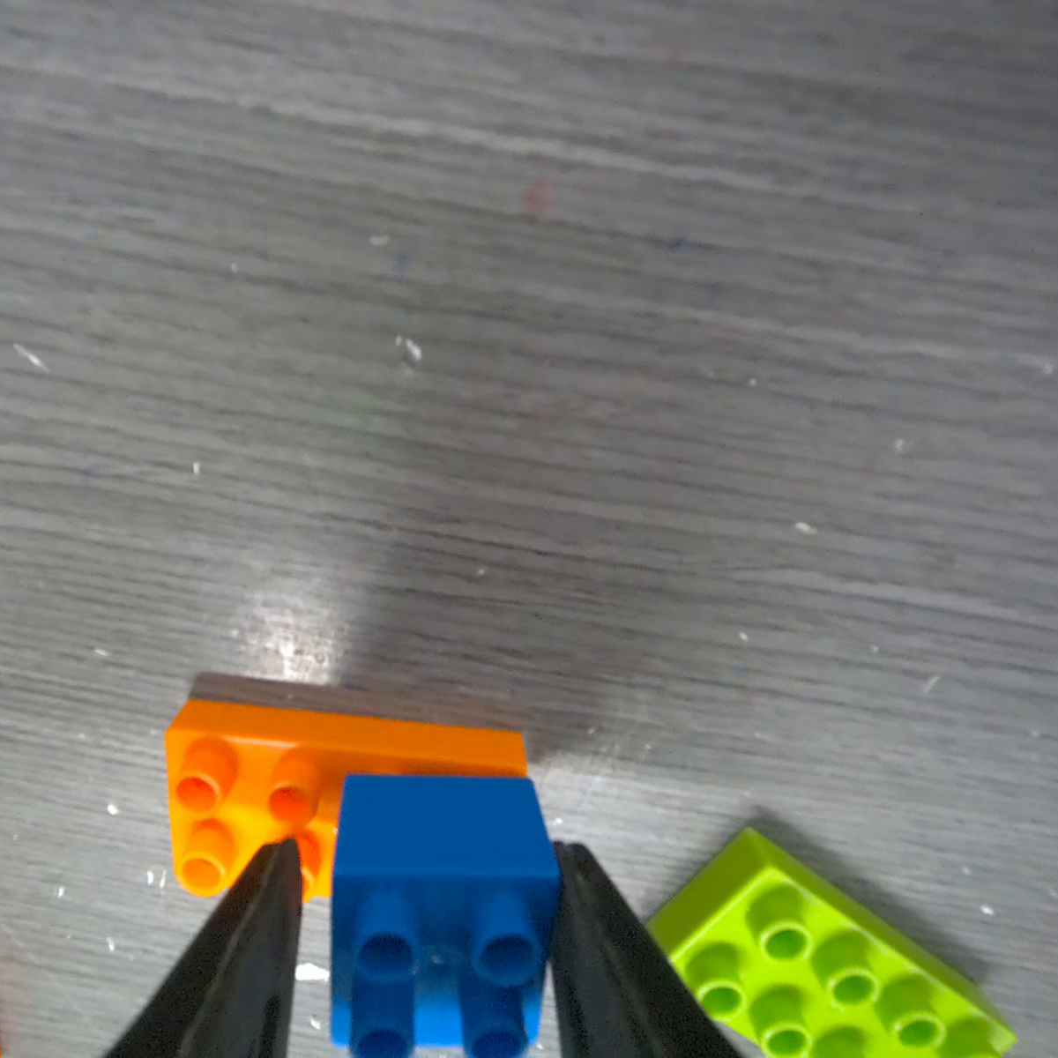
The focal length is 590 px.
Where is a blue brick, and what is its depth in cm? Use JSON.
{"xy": [443, 905], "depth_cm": 8.4}
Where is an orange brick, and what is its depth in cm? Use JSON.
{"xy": [256, 765], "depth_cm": 10.4}
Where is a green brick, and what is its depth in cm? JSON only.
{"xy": [796, 967], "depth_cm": 10.8}
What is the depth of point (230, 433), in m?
0.096
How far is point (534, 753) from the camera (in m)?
0.109
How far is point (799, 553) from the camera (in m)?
0.095
